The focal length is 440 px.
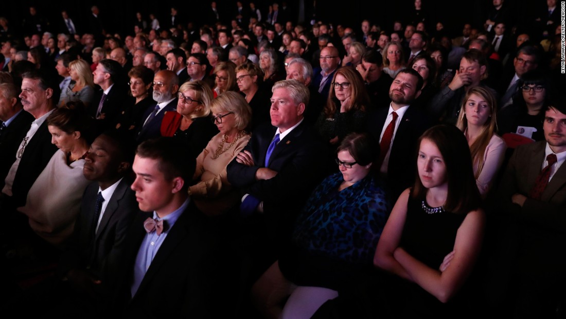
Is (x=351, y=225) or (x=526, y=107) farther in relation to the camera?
(x=526, y=107)

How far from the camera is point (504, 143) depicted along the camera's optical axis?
2881 millimetres

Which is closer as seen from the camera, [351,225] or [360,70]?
[351,225]

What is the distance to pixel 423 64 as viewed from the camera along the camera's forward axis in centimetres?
430

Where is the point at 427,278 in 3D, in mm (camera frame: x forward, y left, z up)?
(1960, -645, -528)

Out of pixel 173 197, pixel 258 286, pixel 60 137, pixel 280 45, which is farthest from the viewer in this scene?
pixel 280 45

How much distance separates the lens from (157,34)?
10797 mm

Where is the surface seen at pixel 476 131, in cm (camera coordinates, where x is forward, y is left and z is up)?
(294, -130, 19)

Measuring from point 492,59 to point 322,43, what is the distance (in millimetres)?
2525

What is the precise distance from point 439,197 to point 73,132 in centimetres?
233

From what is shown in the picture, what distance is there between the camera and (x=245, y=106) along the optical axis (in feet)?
11.2

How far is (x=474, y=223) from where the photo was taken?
188 cm

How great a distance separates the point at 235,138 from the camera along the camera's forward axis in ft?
11.1

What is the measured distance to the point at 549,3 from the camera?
8.86 m

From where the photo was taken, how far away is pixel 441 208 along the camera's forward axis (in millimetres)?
2010

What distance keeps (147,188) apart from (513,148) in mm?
2592

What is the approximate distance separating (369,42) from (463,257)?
7044 millimetres

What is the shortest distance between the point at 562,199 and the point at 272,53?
389cm

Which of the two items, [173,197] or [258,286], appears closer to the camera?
[173,197]

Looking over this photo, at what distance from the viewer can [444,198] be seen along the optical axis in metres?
2.02

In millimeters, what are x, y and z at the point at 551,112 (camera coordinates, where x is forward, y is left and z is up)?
(2580, -1577, 278)

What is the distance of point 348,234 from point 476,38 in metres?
5.72

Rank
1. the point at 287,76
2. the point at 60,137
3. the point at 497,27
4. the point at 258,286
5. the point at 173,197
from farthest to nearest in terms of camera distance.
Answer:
the point at 497,27 > the point at 287,76 > the point at 60,137 > the point at 258,286 > the point at 173,197
